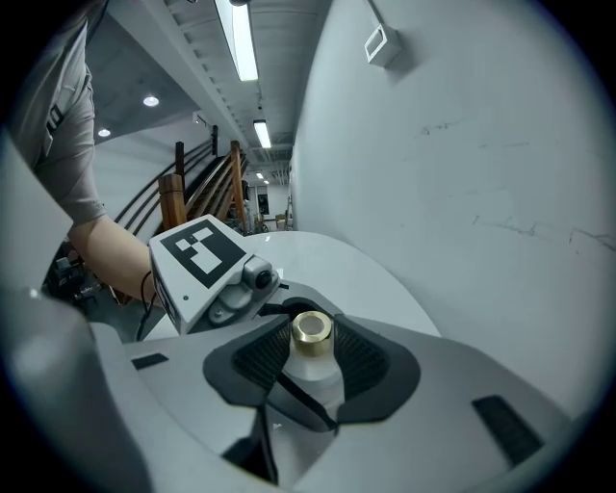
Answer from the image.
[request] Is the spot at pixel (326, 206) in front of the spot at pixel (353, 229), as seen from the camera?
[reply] No.
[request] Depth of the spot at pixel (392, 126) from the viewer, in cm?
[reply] From where the picture was taken, the spot at pixel (392, 126) is about 25.8 centimetres away.
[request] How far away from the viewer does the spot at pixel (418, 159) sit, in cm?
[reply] The z-distance from the camera to the spot at pixel (418, 159) is 21.8 centimetres.
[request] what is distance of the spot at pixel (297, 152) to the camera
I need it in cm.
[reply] The spot at pixel (297, 152) is at a depth of 208.8 centimetres.
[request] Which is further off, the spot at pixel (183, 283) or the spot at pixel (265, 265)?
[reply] Ranking the spot at pixel (183, 283) and the spot at pixel (265, 265) by depth, the farther comes out as the spot at pixel (265, 265).
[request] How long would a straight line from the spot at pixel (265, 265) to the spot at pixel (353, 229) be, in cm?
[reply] distance from the spot at pixel (265, 265) to the spot at pixel (353, 229) is roughly 47.4 centimetres
